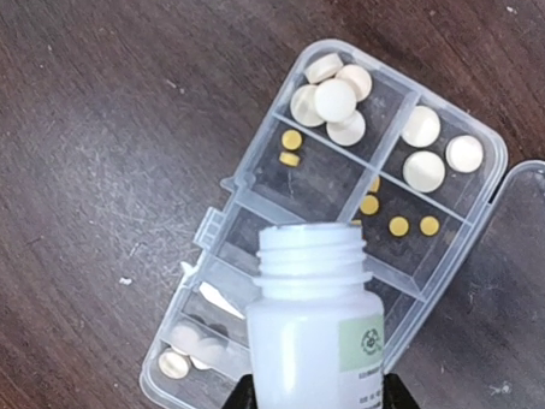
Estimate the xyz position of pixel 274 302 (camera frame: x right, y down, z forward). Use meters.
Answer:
(0.000, 0.020, 0.080)

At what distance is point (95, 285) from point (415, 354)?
0.384 feet

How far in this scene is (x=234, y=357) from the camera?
0.428 ft

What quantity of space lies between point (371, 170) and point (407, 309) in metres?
0.044

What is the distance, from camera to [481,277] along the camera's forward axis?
123 mm

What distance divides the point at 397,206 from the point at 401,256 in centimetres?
1.7

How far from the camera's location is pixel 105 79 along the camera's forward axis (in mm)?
127

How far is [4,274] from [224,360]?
0.331 feet

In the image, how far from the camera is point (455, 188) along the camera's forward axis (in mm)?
117

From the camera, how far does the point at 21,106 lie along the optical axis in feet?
0.437

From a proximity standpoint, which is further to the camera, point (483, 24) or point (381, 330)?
point (483, 24)

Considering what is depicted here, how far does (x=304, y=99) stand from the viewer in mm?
113

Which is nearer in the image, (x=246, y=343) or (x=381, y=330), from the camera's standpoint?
(x=381, y=330)

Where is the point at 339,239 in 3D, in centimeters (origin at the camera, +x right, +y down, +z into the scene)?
(1.3, 0.7, 8.1)

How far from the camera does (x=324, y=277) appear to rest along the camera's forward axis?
79 mm

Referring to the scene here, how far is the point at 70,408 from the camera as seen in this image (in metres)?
0.154
